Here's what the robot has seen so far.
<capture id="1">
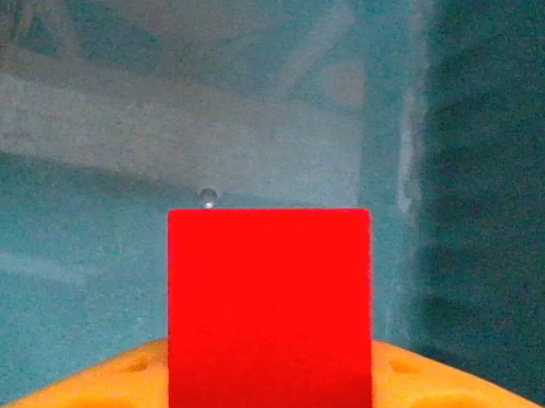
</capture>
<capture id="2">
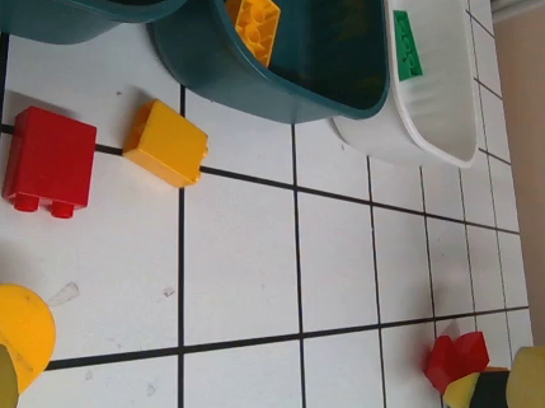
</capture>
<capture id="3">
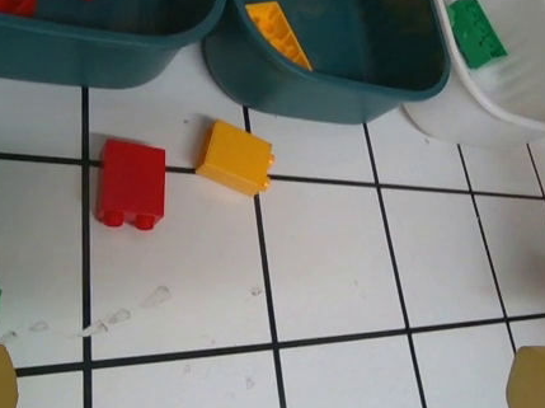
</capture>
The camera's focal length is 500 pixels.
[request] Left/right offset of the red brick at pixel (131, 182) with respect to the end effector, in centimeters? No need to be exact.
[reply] That's 6 cm to the left.
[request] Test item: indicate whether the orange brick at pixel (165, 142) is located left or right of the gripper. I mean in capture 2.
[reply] It's left for the orange brick at pixel (165, 142).
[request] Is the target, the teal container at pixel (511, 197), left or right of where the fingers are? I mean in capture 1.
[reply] From what I can see, right.
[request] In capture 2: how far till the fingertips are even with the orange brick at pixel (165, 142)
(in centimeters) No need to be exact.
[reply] Roughly 17 cm ahead of the tips.
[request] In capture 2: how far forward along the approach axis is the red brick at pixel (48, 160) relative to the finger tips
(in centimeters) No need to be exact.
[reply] Looks like 13 cm.
